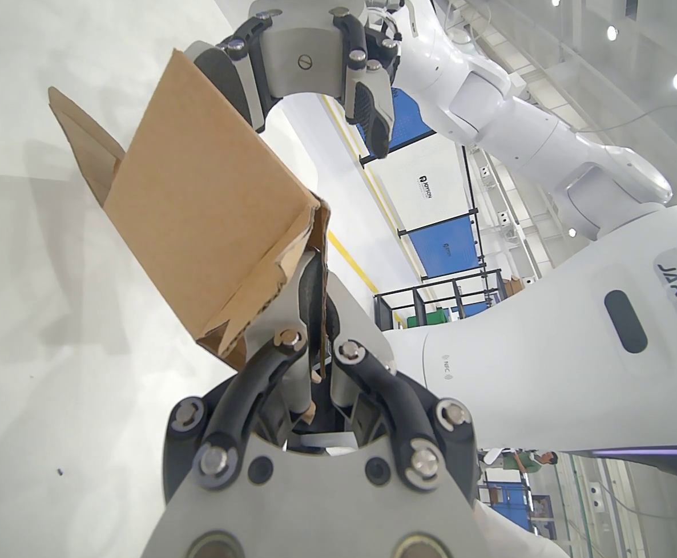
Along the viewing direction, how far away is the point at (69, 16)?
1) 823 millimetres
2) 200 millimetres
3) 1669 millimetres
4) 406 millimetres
2)

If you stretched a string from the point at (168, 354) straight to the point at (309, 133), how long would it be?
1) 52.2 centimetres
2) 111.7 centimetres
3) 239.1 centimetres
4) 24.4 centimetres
3)

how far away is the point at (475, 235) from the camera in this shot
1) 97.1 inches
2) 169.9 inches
2)

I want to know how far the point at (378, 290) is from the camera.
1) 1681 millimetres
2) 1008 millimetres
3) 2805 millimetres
3)

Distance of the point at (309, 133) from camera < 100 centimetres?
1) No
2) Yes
1)

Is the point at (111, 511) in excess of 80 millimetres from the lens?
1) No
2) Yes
2)

